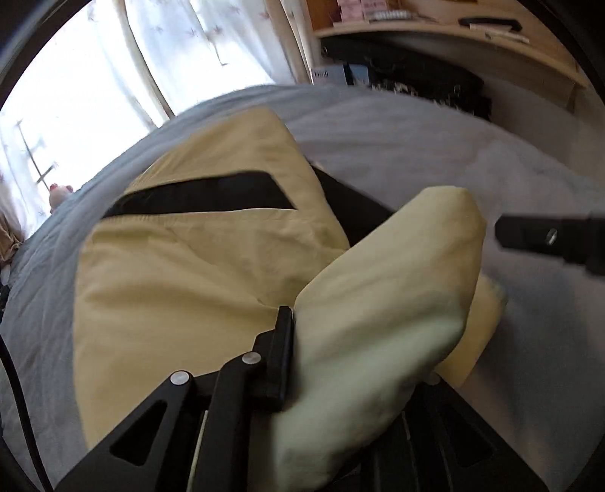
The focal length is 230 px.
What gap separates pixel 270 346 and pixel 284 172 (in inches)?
4.49

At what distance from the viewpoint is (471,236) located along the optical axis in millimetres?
69

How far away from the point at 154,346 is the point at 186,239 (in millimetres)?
79

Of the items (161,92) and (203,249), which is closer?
(203,249)

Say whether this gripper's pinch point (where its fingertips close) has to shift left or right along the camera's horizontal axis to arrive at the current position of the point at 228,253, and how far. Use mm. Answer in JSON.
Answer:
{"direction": "left", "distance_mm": 45}

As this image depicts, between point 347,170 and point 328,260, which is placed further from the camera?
point 347,170

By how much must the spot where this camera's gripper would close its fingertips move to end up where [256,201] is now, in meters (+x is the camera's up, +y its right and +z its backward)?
(0.070, -0.029, -0.015)

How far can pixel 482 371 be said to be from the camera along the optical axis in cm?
9.3

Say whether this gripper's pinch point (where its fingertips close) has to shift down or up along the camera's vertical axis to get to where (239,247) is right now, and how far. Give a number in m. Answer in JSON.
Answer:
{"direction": "up", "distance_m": 0.040}

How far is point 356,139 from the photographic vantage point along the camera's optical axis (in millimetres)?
305

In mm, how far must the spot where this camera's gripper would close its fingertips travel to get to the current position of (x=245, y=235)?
58

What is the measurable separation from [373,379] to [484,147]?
39.0 centimetres

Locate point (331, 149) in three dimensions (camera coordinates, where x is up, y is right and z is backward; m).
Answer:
(0.145, 0.041, -0.291)

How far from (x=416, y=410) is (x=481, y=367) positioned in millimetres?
86

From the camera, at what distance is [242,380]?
0.201ft

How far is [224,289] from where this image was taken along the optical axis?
132 mm

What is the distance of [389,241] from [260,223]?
81 millimetres

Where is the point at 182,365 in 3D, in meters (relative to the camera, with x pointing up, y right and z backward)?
(-0.060, -0.065, -0.106)

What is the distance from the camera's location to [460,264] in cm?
6.4

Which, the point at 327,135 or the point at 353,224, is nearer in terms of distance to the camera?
the point at 353,224

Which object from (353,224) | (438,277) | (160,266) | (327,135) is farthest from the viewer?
(327,135)

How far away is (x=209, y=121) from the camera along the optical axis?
530 mm

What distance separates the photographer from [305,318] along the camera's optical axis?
9.1 cm

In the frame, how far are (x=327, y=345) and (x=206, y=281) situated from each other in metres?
0.094

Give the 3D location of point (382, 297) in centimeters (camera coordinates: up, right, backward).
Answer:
(-1.3, 2.5, -6.8)

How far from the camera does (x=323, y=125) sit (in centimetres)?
36.1

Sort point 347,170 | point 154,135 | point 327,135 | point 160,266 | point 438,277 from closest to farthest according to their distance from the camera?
point 438,277, point 160,266, point 347,170, point 327,135, point 154,135
